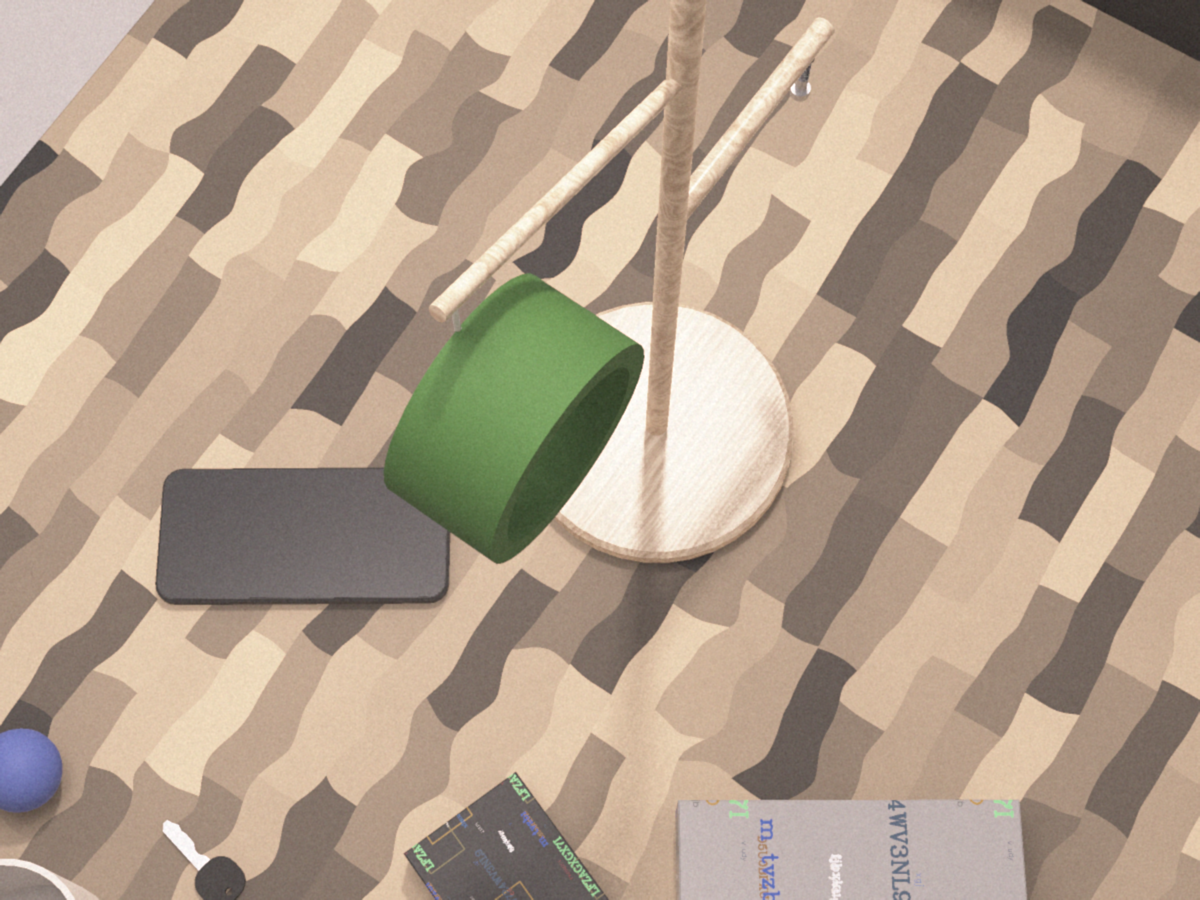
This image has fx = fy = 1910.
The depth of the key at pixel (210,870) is 99 cm.
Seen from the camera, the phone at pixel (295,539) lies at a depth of 104 cm.
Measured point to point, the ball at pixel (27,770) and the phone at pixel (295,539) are 18 cm apart.
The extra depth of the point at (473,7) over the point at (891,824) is 21 cm.
